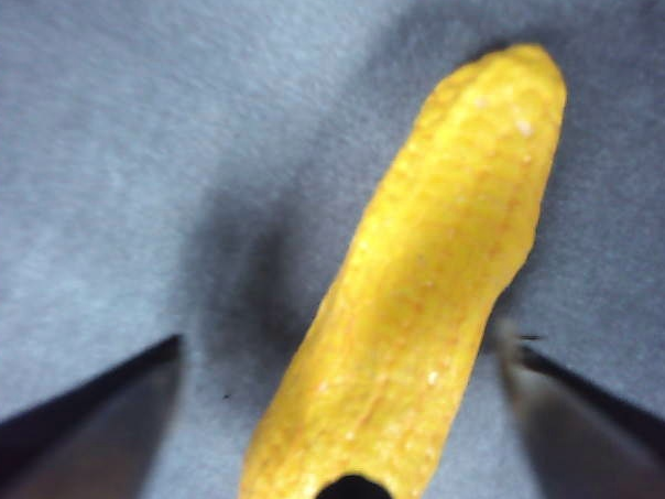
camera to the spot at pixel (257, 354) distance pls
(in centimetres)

14.0 centimetres or so.

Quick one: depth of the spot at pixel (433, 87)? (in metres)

Its depth is about 0.129 metres.

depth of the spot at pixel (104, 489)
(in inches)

About 3.6 inches.

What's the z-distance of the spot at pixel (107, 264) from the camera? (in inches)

5.4 inches from the camera.

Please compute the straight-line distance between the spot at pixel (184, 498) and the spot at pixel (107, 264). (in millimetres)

That's roughly 71 millimetres.

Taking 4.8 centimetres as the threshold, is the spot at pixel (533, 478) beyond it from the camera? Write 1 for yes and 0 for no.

1

